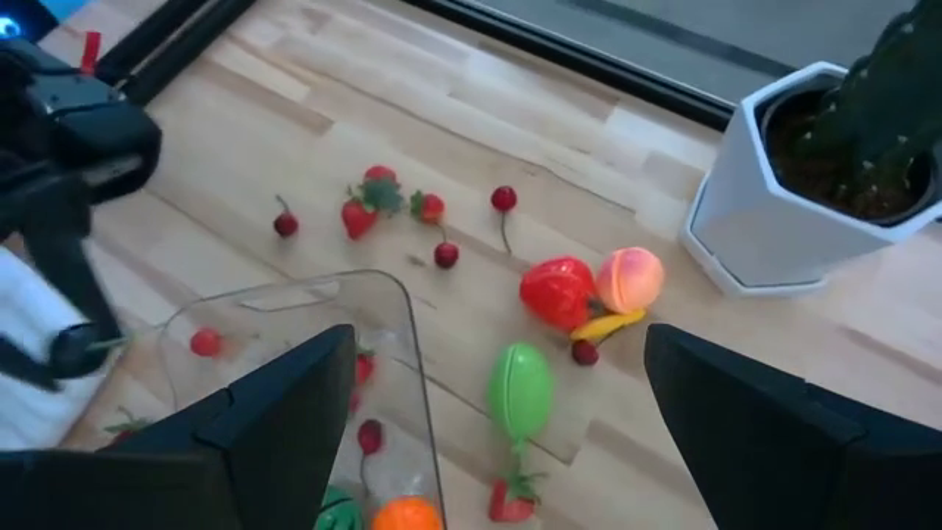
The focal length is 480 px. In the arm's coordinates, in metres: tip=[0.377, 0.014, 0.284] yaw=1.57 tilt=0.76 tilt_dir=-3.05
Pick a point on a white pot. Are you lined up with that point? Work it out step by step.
White pot: at (767, 240)
Where the gripper would land, going straight down: (513, 425)
Error right in the image ≈ 0.186 m
Error up in the image ≈ 0.122 m
Image right, in the arm's axes = (cos(yaw), sin(yaw)) = (cos(1.57), sin(1.57)) = (0.001, 1.000)
Image up, in the arm's axes = (-sin(yaw), cos(yaw)) = (-1.000, 0.001)
Move = error right × image right + error up × image up = 0.186 × (0.001, 1.000) + 0.122 × (-1.000, 0.001) = (-0.122, 0.186) m
Goal = tip + move = (0.377, 0.014) + (-0.122, 0.186) = (0.255, 0.200) m
Length of the move = √((-0.122)² + 0.186²) = 0.222 m
Lined up (within 0.02 m)? 0.222 ≥ 0.02, so no
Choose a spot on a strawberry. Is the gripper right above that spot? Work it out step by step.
Strawberry: at (427, 205)
Where the gripper would land, going straight down: (513, 425)
Error right in the image ≈ -0.073 m
Error up in the image ≈ 0.196 m
Image right, in the arm's axes = (cos(yaw), sin(yaw)) = (cos(1.57), sin(1.57)) = (0.001, 1.000)
Image up, in the arm's axes = (-sin(yaw), cos(yaw)) = (-1.000, 0.001)
Move = error right × image right + error up × image up = -0.073 × (0.001, 1.000) + 0.196 × (-1.000, 0.001) = (-0.196, -0.073) m
Goal = tip + move = (0.377, 0.014) + (-0.196, -0.073) = (0.181, -0.059) m
Length of the move = √((-0.196)² + (-0.073)²) = 0.209 m
Lined up (within 0.02 m)? 0.209 ≥ 0.02, so no
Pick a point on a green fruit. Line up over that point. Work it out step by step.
Green fruit: at (521, 377)
Where the gripper would land, going straight down: (513, 425)
Error right in the image ≈ 0.008 m
Error up in the image ≈ 0.033 m
Image right, in the arm's axes = (cos(yaw), sin(yaw)) = (cos(1.57), sin(1.57)) = (0.001, 1.000)
Image up, in the arm's axes = (-sin(yaw), cos(yaw)) = (-1.000, 0.001)
Move = error right × image right + error up × image up = 0.008 × (0.001, 1.000) + 0.033 × (-1.000, 0.001) = (-0.033, 0.008) m
Goal = tip + move = (0.377, 0.014) + (-0.033, 0.008) = (0.344, 0.022) m
Length of the move = √((-0.033)² + 0.008²) = 0.034 m
Lined up before moving (within 0.02 m)? 0.034 ≥ 0.02, so no
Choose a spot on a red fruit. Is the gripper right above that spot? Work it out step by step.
Red fruit: at (371, 429)
Where the gripper would land, going straight down: (513, 425)
Error right in the image ≈ -0.109 m
Error up in the image ≈ -0.002 m
Image right, in the arm's axes = (cos(yaw), sin(yaw)) = (cos(1.57), sin(1.57)) = (0.001, 1.000)
Image up, in the arm's axes = (-sin(yaw), cos(yaw)) = (-1.000, 0.001)
Move = error right × image right + error up × image up = -0.109 × (0.001, 1.000) + (-0.002) × (-1.000, 0.001) = (0.002, -0.109) m
Goal = tip + move = (0.377, 0.014) + (0.002, -0.109) = (0.379, -0.095) m
Length of the move = √(0.002² + (-0.109)²) = 0.109 m
Lined up (within 0.02 m)? 0.109 ≥ 0.02, so no
